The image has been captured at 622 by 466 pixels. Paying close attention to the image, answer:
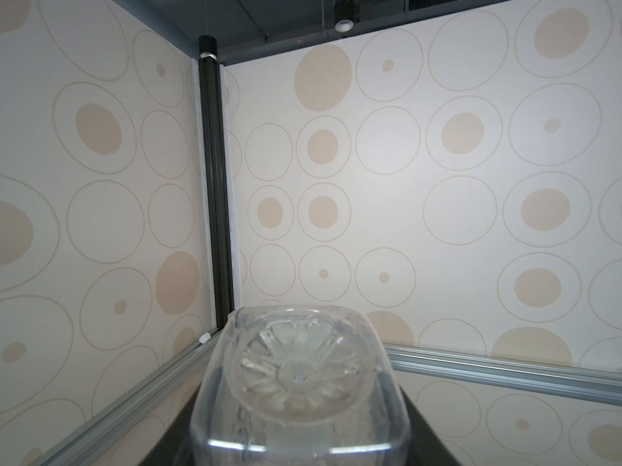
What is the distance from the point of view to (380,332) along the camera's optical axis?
493 mm

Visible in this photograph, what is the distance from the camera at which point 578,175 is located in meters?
0.380

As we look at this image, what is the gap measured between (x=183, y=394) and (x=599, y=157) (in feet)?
2.421

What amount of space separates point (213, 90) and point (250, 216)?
241 mm

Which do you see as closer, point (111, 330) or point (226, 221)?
point (111, 330)

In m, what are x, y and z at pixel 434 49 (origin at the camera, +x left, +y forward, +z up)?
(-0.189, 0.409, 0.264)

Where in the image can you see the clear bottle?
[299, 375]

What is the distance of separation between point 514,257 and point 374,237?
0.687 ft

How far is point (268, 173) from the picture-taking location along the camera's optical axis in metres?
0.512

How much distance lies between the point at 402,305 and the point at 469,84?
345mm

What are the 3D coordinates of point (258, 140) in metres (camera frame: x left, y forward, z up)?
(0.105, 0.510, 0.170)

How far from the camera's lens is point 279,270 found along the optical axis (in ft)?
1.751

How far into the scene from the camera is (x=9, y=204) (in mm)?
242

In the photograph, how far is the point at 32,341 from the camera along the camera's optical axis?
261 millimetres

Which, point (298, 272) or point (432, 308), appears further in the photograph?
point (298, 272)

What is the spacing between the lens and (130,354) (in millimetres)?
370

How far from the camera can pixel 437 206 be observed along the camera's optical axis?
434 millimetres

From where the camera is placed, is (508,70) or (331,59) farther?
(331,59)
